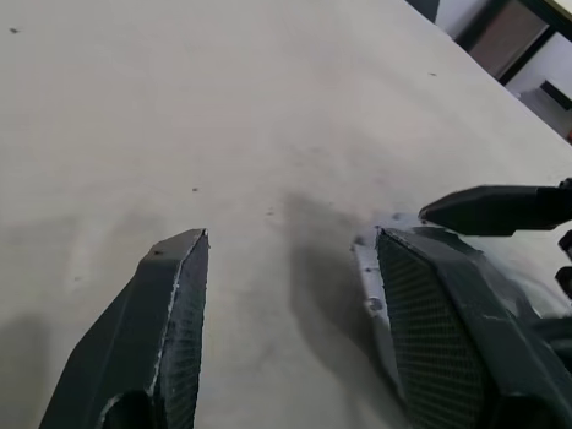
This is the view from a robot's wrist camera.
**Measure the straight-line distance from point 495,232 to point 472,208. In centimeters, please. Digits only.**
2.3

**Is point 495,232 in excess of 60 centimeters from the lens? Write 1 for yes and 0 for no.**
0

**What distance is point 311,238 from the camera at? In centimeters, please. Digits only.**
24.1

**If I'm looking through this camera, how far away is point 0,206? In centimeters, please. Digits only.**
16.5

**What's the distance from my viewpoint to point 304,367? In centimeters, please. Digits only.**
18.9

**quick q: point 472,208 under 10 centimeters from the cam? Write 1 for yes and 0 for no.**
0

